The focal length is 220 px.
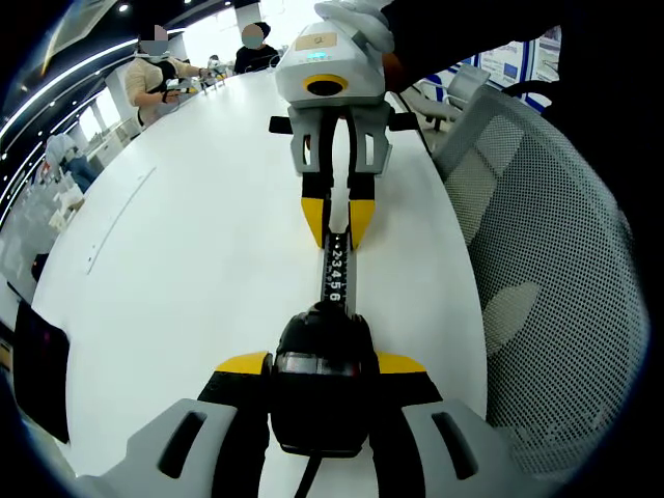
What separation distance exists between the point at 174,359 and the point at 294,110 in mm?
258

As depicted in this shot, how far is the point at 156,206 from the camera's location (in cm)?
29.1

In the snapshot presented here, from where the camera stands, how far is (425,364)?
0.494ft

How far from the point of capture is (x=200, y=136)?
44.1 centimetres

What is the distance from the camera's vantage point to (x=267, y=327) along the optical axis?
0.576 feet

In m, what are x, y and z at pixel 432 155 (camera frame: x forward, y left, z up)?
(0.298, -0.167, 0.154)

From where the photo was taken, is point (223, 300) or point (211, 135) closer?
point (223, 300)

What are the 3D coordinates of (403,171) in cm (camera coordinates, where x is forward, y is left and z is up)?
(28.4, -10.7, 11.4)

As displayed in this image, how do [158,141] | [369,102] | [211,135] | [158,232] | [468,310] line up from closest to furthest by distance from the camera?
[369,102] < [468,310] < [158,232] < [211,135] < [158,141]

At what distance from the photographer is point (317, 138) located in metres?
0.174

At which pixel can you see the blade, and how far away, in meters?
(335,274), 0.193 meters

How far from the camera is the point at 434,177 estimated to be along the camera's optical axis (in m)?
0.275

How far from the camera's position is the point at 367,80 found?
0.107m

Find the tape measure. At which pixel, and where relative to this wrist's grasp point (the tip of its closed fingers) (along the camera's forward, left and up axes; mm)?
(322, 399), offset (-44, 5, 1)

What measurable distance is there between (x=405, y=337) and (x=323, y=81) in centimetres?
20.0

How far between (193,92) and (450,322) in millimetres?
1706

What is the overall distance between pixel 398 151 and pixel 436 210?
13.4 centimetres

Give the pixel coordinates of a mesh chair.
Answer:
(559, 259)

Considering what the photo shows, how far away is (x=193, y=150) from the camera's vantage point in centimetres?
39.2

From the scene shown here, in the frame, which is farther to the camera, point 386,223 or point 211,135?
point 211,135
